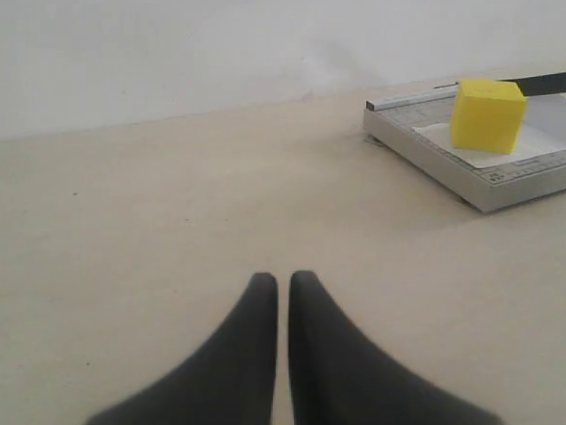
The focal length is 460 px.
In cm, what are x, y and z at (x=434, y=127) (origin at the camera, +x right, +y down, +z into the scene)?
(18.3, -10.3, 56.0)

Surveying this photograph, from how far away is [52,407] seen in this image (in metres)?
0.293

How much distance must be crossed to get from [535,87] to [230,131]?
39.3 cm

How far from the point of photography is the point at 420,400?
0.214ft

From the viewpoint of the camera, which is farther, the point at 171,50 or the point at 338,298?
the point at 171,50

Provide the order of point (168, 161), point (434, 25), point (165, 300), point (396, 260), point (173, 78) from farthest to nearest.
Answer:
1. point (434, 25)
2. point (173, 78)
3. point (168, 161)
4. point (396, 260)
5. point (165, 300)

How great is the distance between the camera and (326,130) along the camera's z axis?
638 millimetres

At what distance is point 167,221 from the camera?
0.455m

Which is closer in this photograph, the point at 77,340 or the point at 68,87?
the point at 77,340

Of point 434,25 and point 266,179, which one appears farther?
point 434,25

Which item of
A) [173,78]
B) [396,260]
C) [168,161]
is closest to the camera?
[396,260]

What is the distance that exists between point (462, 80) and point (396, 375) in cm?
52.6

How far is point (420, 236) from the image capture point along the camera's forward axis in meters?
0.445

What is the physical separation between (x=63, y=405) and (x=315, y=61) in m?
0.578

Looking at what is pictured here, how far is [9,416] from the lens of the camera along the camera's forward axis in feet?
0.940

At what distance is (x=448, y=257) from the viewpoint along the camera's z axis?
0.421 m

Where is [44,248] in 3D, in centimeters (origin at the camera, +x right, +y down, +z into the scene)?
(-21.3, 3.2, 41.7)

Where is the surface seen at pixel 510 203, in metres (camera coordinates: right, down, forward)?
(0.232, -0.010, 0.477)

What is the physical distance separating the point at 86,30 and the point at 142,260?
13.04 inches

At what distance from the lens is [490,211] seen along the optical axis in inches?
18.95

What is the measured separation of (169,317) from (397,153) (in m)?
0.360

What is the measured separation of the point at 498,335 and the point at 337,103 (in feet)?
1.505

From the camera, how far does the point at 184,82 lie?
2.132ft
